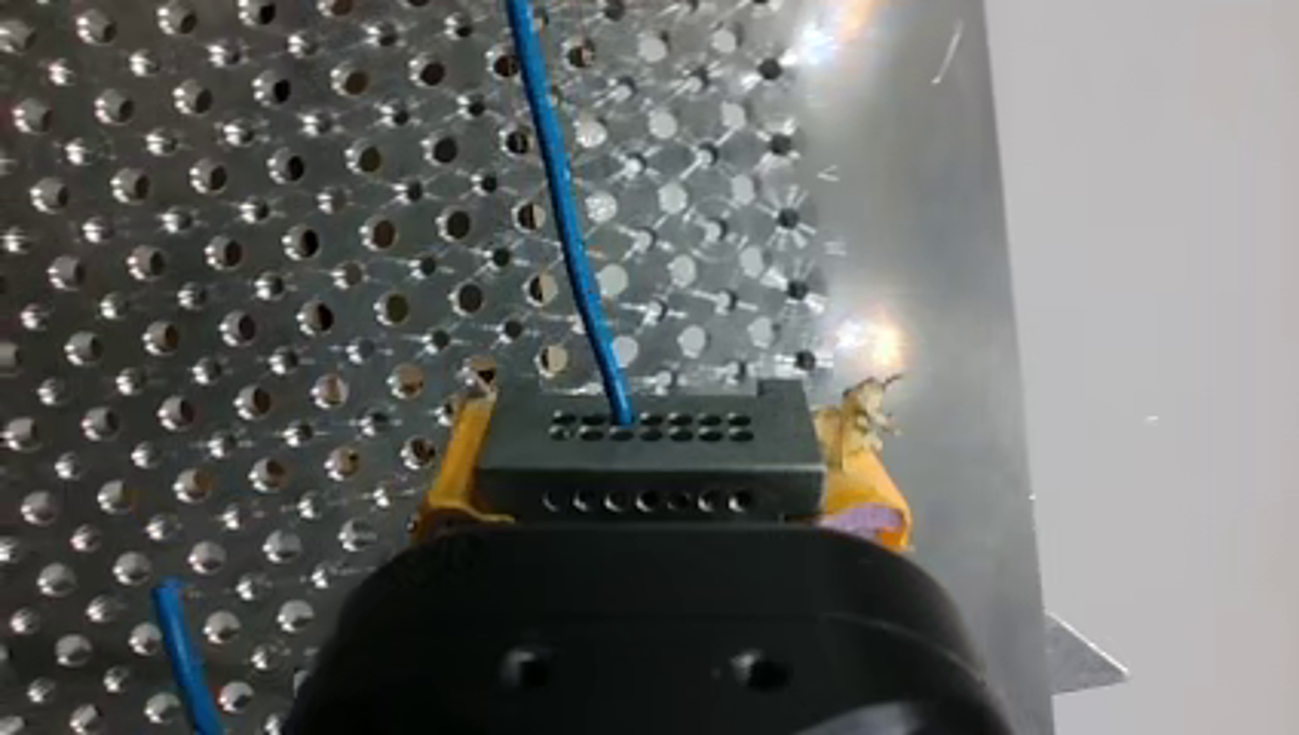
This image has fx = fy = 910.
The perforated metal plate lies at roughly 24.5cm from the camera.
